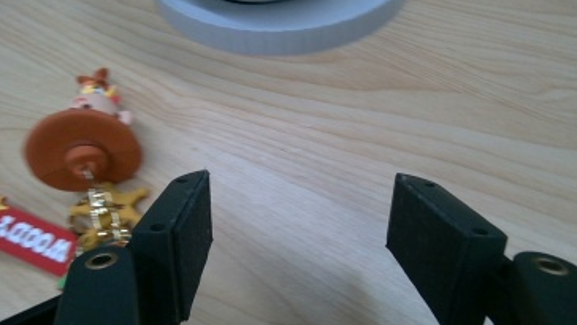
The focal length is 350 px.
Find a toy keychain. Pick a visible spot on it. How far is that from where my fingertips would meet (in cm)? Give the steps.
Where the fingertips would meet: at (299, 211), depth: about 11.2 cm
Toy keychain: at (83, 145), depth: about 12.9 cm
Ahead = object depth - fingertip depth = 12.9 - 11.2 = 1.7 cm
Right of the fingertips: about -8.0 cm
Down from the fingertips: about -2.4 cm
Straight-line distance = sqrt(ahead^2 + right^2 + down^2) = sqrt(1.7^2 + (-8.0)^2 + (-2.4)^2) = 8.5 cm
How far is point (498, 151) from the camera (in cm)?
15.0
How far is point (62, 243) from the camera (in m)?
0.13
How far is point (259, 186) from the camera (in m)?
0.14
